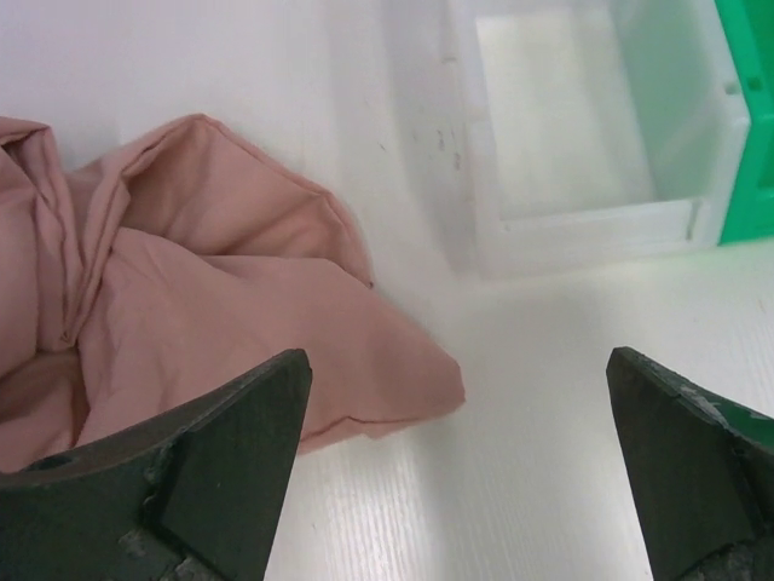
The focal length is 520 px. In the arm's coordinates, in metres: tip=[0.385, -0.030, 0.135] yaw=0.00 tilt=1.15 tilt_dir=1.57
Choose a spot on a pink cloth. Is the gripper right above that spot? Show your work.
Pink cloth: pixel (148, 269)
Where the gripper would land: (460, 385)
Error right in the picture ≈ -0.143 m
Error up in the picture ≈ 0.052 m
Picture right, in the arm's axes = (cos(yaw), sin(yaw)) = (cos(0.00), sin(0.00)) = (1.000, 0.000)
Picture up, in the arm's axes = (-sin(yaw), cos(yaw)) = (0.000, 1.000)
Move = error right × picture right + error up × picture up = -0.143 × (1.000, 0.000) + 0.052 × (0.000, 1.000) = (-0.143, 0.052) m
New position = tip + move = (0.385, -0.030) + (-0.143, 0.052) = (0.242, 0.022) m
Length of the move = √((-0.143)² + 0.052²) = 0.152 m
Lined up (within 0.02 m)? 0.152 ≥ 0.02, so no
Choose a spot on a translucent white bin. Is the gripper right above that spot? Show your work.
Translucent white bin: pixel (607, 109)
Where the gripper would land: (460, 385)
Error right in the picture ≈ 0.087 m
Error up in the picture ≈ 0.161 m
Picture right, in the arm's axes = (cos(yaw), sin(yaw)) = (cos(0.00), sin(0.00)) = (1.000, 0.000)
Picture up, in the arm's axes = (-sin(yaw), cos(yaw)) = (0.000, 1.000)
Move = error right × picture right + error up × picture up = 0.087 × (1.000, 0.000) + 0.161 × (0.000, 1.000) = (0.087, 0.161) m
New position = tip + move = (0.385, -0.030) + (0.087, 0.161) = (0.472, 0.131) m
Length of the move = √(0.087² + 0.161²) = 0.183 m
Lined up (within 0.02 m)? 0.183 ≥ 0.02, so no
